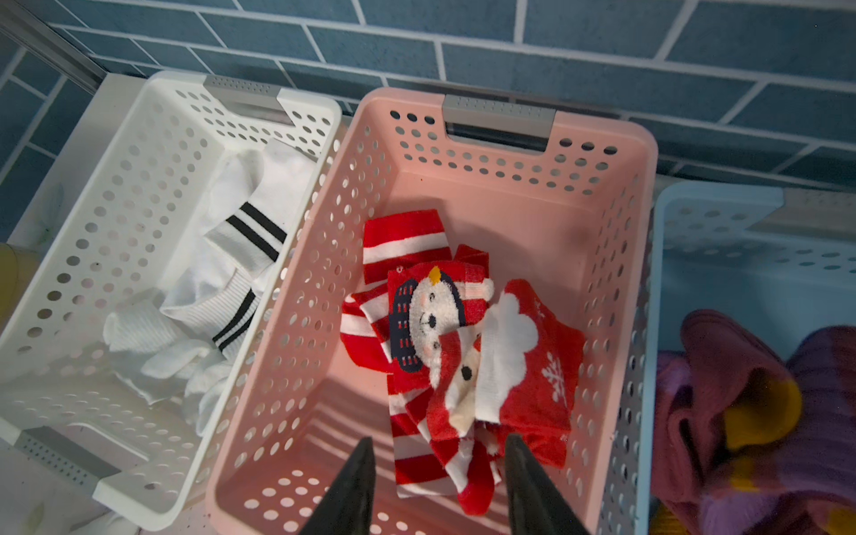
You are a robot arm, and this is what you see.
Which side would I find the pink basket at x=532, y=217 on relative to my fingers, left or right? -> right
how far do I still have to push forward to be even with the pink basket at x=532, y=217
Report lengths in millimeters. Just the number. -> 211
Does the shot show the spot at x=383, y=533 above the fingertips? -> no
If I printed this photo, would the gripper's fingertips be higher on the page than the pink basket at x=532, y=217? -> no
